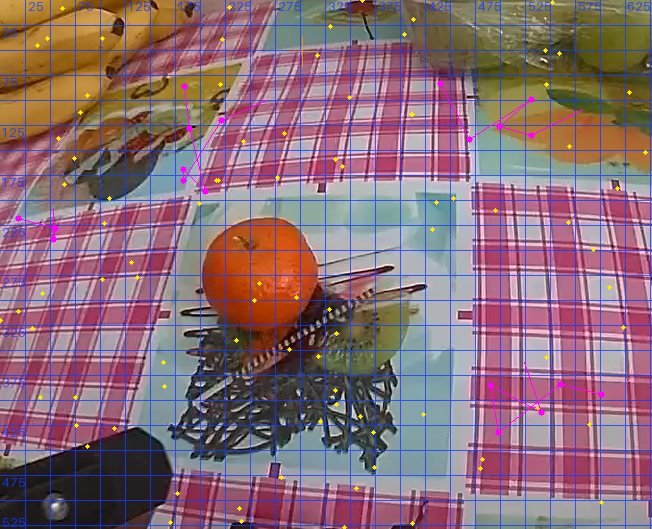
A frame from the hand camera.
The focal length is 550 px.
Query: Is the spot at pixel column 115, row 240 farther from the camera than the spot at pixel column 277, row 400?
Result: yes
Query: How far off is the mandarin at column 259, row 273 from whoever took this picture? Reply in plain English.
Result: Close to 179 mm.
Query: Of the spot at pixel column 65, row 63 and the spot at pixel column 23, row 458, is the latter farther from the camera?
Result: no
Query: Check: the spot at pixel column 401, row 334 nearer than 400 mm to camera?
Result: yes
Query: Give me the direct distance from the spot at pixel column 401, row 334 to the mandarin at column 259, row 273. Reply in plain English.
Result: Estimated: 53 mm.
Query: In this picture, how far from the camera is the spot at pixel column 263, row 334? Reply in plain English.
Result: Roughly 201 mm.
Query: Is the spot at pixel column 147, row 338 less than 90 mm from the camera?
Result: no
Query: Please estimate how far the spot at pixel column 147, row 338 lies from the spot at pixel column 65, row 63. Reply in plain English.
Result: roughly 208 mm
